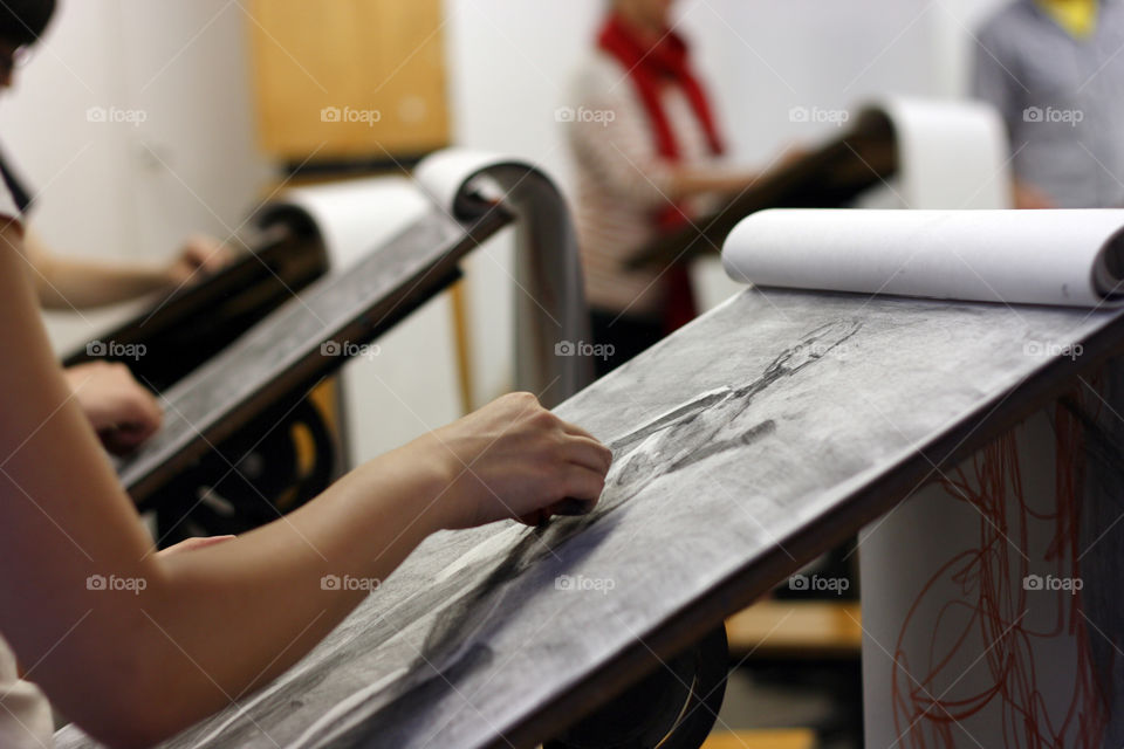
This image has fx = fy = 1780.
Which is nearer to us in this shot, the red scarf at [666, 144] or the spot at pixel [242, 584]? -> the spot at pixel [242, 584]
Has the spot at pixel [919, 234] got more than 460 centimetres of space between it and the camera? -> no
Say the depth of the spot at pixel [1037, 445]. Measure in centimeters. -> ~205 centimetres
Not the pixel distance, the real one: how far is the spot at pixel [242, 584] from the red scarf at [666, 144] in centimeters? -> ~256 centimetres
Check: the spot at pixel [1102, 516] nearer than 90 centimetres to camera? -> no
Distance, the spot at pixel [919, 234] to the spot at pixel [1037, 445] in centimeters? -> ~28 centimetres
